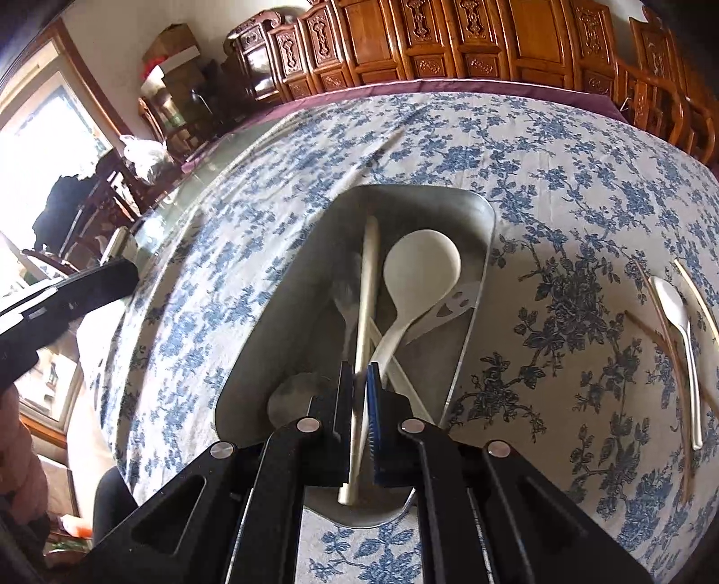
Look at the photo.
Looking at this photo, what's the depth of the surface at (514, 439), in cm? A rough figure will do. 13
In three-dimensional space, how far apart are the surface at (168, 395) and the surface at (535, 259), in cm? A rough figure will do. 37
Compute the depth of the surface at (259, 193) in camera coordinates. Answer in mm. 377
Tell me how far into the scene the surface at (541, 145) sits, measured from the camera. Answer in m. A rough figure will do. 0.26
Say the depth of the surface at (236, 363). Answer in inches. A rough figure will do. 6
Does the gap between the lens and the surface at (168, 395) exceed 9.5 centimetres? yes
